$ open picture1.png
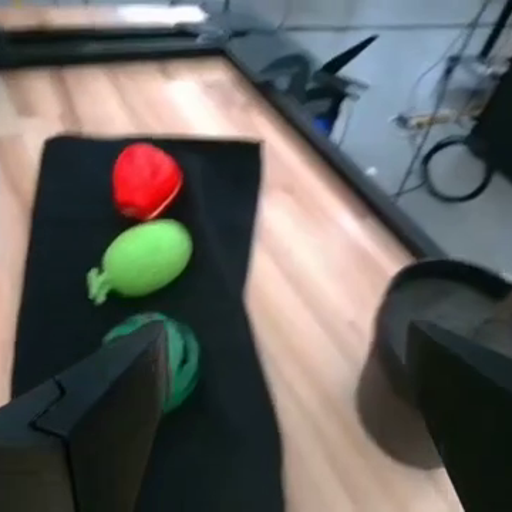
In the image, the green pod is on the left.
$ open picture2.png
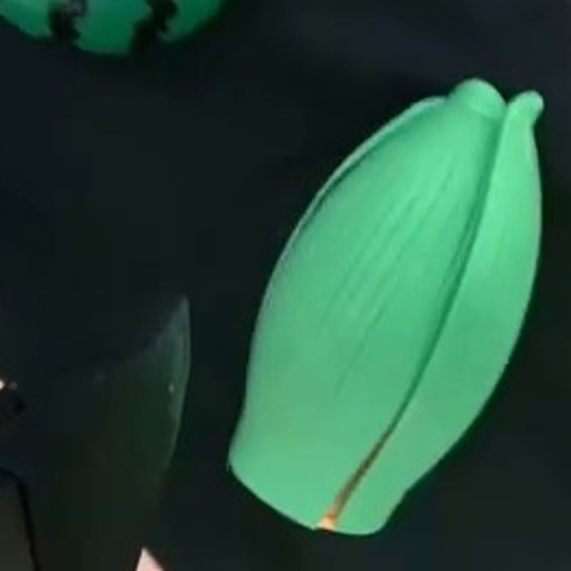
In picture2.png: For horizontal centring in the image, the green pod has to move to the left.
